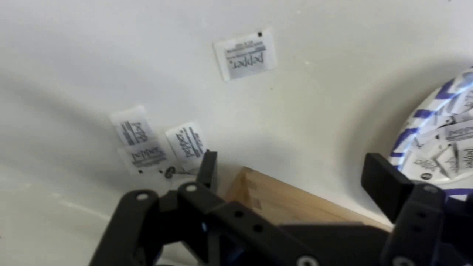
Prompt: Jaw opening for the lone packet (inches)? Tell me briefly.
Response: 1.0 inches, roughly.

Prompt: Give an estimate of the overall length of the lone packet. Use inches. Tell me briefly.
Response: 1.6 inches or so.

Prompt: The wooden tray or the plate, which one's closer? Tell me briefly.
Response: I'd say the plate.

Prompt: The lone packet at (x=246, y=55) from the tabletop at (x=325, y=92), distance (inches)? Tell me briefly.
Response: It comes to 2.6 inches.

